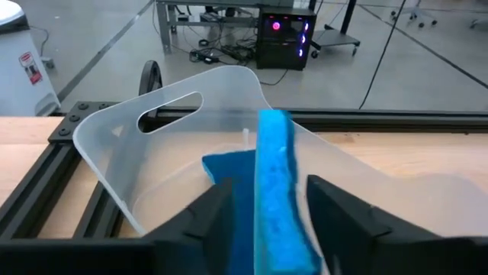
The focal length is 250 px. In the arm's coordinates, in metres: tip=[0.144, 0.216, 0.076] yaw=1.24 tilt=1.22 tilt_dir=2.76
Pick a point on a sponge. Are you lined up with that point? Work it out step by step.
Sponge: pixel (276, 187)
Going straight down, the gripper lands at: (268, 183)
Error right in the image: about 0.001 m
Error up in the image: about -0.006 m
Image right, in the arm's axes = (cos(yaw), sin(yaw)) = (cos(1.24), sin(1.24)) = (0.325, 0.946)
Image up, in the arm's axes = (-sin(yaw), cos(yaw)) = (-0.946, 0.325)
Move = error right * image right + error up * image up = 0.001 * (0.325, 0.946) + (-0.006) * (-0.946, 0.325) = (0.006, -0.001) m
New position = tip + move = (0.144, 0.216) + (0.006, -0.001) = (0.150, 0.215) m
Distance to move = sqrt(0.006^2 + (-0.001)^2) = 0.006 m
Lined up (within 0.02 m)? 0.006 < 0.02, so yes
